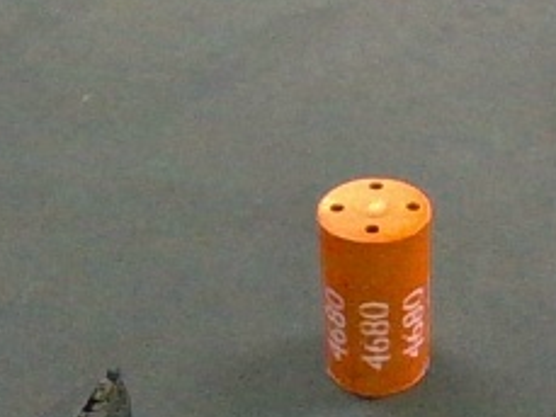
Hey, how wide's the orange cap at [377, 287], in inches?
1.7 inches.

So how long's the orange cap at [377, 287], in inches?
3.6 inches.

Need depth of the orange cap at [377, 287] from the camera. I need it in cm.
37.2 centimetres.

